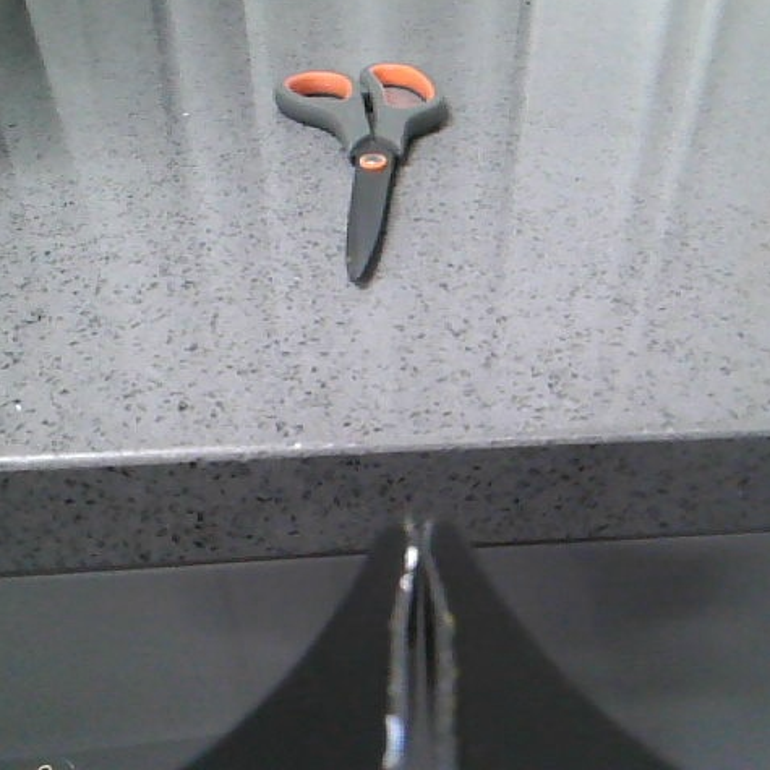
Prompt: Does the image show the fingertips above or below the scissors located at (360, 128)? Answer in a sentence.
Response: The fingertips appear below the scissors located at (360, 128) in the image.

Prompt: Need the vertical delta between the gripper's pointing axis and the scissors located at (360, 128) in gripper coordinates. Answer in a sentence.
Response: Shift 4.5 cm up to line up.

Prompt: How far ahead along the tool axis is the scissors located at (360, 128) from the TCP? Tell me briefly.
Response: 26.1 cm along the approach axis.

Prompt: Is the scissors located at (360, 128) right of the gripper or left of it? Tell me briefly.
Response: Hmm, left.

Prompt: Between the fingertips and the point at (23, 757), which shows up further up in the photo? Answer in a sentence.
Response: The fingertips are further up in the photo.

